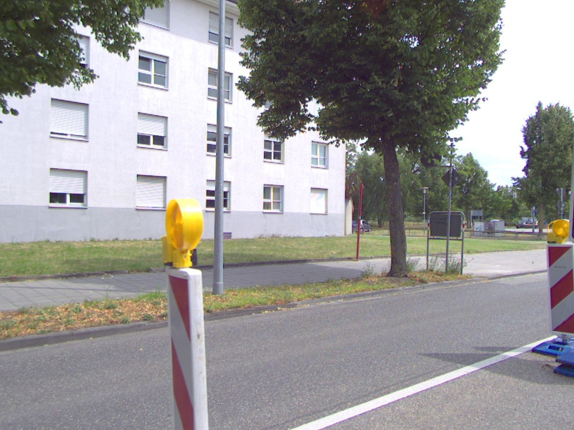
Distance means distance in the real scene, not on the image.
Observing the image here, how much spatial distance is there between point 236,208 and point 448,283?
14304mm

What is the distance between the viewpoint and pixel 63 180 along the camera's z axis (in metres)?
18.0

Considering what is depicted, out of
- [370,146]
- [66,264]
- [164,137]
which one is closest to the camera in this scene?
[66,264]

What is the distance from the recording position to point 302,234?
24.5 metres

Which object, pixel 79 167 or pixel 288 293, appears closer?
pixel 288 293

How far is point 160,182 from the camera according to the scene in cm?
2112

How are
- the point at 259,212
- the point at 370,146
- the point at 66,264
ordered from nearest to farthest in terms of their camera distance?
the point at 66,264
the point at 370,146
the point at 259,212

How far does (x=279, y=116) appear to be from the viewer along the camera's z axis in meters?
12.2

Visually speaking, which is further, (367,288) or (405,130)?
(405,130)

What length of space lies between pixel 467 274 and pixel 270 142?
15.1 metres

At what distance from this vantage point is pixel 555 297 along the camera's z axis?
6022 millimetres

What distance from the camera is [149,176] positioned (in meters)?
20.7

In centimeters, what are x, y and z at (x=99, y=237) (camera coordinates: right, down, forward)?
(-745, 89, 1771)

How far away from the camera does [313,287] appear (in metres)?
9.48

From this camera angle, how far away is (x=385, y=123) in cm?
1157

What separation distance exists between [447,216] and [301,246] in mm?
5889

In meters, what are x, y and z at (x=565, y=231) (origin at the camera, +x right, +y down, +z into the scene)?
(3.23, 0.19, 5.79)

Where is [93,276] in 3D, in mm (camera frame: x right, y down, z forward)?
(-4121, 1260, 9465)

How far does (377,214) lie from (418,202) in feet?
19.8

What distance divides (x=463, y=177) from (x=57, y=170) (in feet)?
219

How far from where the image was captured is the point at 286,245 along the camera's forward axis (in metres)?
17.9

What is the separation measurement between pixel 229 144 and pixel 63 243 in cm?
1059

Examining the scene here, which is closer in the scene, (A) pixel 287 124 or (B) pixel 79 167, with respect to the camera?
(A) pixel 287 124
